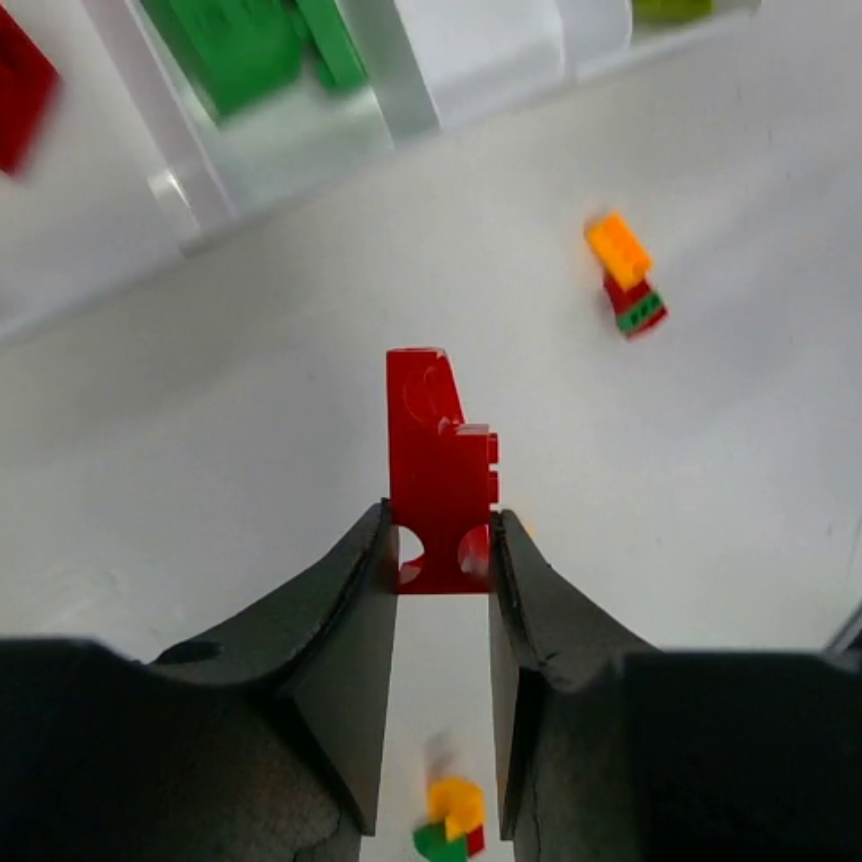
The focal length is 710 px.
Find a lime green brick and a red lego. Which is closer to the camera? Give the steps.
Lime green brick: at (236, 49), depth ≈ 20.5 cm
Red lego: at (444, 483), depth ≈ 13.4 cm
Compare the depths: 13.4 < 20.5
Closer to the camera: red lego
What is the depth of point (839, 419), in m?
0.498
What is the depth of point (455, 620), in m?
0.315
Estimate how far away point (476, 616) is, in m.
0.322
